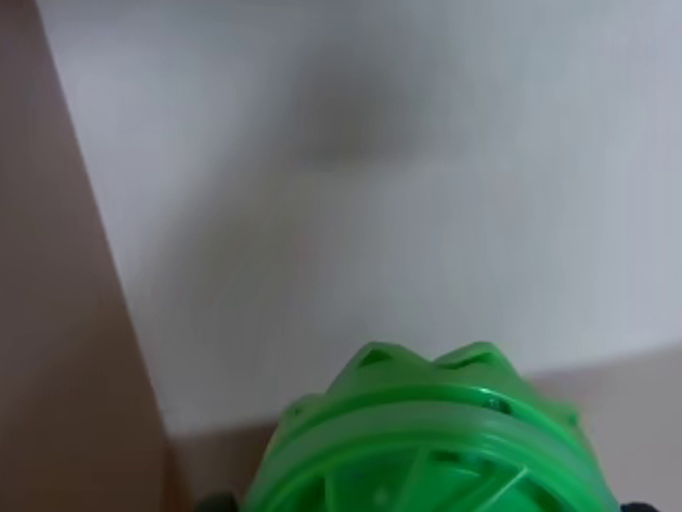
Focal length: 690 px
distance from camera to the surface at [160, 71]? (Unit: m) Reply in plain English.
Relative to the camera, the surface at [160, 71] sits at a depth of 0.182 metres.
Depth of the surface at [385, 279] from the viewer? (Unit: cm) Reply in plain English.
From the lens, the surface at [385, 279] is about 19.1 centimetres away.
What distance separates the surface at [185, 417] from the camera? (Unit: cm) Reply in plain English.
From the viewpoint of this photo, the surface at [185, 417] is 20.3 centimetres away.
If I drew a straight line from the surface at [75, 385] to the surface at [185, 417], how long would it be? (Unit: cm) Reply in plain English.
The distance of the surface at [75, 385] from the surface at [185, 417] is about 4.9 centimetres.
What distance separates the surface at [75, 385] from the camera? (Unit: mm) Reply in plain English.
The depth of the surface at [75, 385] is 159 millimetres.
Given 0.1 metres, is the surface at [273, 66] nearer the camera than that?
Nope.
